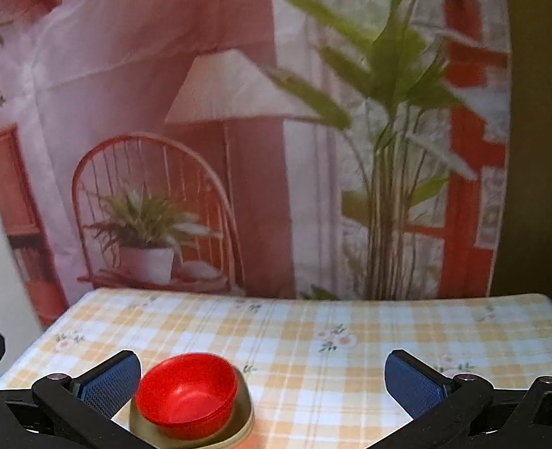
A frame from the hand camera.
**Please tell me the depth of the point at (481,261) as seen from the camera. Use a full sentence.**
The camera sees the point at (481,261) at a depth of 24.9 in.

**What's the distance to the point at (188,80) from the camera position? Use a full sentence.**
The range from the camera to the point at (188,80) is 25.2 in.

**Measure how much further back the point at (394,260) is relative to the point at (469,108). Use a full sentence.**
From the viewpoint, the point at (394,260) is farther than the point at (469,108) by approximately 5.3 in.

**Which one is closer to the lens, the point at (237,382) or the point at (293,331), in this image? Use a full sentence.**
Of the point at (237,382) and the point at (293,331), nearest the camera position is the point at (237,382).

